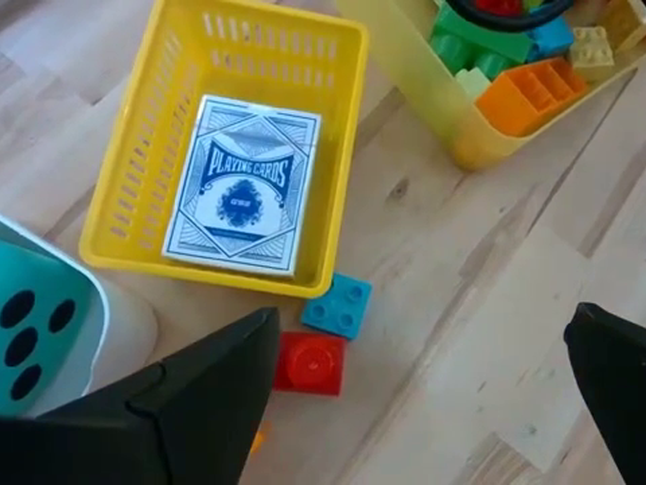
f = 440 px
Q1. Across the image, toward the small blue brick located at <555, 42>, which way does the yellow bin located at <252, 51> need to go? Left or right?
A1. Right

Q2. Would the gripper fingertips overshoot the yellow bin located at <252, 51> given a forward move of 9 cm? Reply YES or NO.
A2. NO

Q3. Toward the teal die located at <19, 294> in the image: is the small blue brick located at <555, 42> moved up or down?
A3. Down

